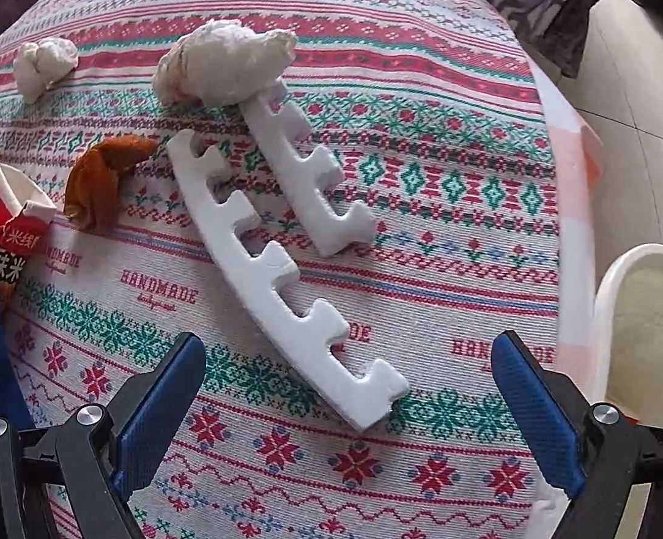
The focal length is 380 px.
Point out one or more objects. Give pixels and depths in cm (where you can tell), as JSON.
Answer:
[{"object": "orange peel", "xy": [103, 177], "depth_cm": 14.8}, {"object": "red snack box", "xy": [4, 220]}]

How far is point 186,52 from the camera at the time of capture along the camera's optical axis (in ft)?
0.46

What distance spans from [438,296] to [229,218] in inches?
3.31

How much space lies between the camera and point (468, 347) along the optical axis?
5.17 inches

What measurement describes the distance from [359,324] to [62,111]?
23.5 centimetres

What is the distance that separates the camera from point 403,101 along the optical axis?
0.529 feet

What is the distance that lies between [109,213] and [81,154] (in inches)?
2.34

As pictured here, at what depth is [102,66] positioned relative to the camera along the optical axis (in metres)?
0.20

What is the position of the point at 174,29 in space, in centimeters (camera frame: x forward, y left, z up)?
(19.9, 10.8, 15.6)

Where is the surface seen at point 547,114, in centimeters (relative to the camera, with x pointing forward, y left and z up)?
(16.3, -11.4, 8.0)

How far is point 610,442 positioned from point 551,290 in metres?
0.08

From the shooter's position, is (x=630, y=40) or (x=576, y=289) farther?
(x=630, y=40)

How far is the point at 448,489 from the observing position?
0.381 feet

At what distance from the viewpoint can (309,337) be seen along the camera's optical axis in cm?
12.4

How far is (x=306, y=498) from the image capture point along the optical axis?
0.12m

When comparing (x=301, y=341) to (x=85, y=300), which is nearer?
(x=301, y=341)

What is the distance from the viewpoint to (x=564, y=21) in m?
0.29

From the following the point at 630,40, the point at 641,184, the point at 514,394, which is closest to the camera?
the point at 514,394
